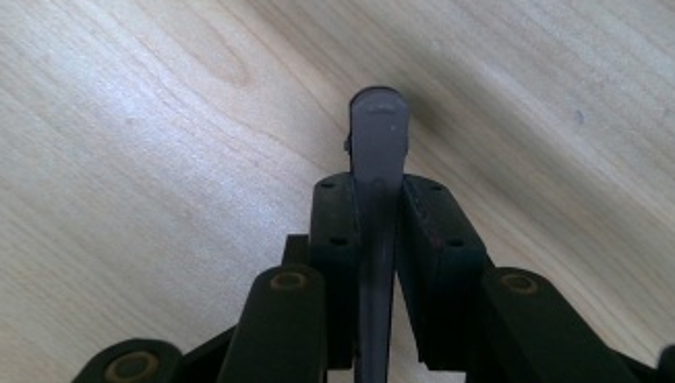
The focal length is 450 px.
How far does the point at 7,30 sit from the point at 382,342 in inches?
4.95

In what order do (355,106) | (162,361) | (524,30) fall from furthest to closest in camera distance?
(524,30) → (355,106) → (162,361)

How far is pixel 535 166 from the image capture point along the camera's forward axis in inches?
4.74

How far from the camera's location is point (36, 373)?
0.453 feet

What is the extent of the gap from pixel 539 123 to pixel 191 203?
9.7 cm

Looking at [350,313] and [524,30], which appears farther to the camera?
[524,30]

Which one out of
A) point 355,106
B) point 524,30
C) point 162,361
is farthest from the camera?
point 524,30

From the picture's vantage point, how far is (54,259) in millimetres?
131

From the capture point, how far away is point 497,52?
116mm

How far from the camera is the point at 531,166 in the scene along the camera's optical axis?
0.12 meters

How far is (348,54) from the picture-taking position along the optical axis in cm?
11.7

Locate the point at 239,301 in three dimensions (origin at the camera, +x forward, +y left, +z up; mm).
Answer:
(131, 29, -32)

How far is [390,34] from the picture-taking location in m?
0.12

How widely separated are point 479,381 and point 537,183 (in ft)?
0.22

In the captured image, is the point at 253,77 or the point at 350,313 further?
the point at 253,77

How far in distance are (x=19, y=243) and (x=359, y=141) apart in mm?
107

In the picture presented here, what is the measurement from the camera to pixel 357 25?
116 millimetres

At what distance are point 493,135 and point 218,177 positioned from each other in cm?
7.5

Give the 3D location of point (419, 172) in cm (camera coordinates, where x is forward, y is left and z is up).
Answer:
(12.2, -2.2, 0.5)

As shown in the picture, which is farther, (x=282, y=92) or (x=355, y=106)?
(x=282, y=92)

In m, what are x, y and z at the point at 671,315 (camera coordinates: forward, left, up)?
(0.126, -0.095, -0.035)

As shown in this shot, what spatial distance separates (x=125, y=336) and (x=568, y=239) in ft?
0.43

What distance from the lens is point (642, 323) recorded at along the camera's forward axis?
127mm
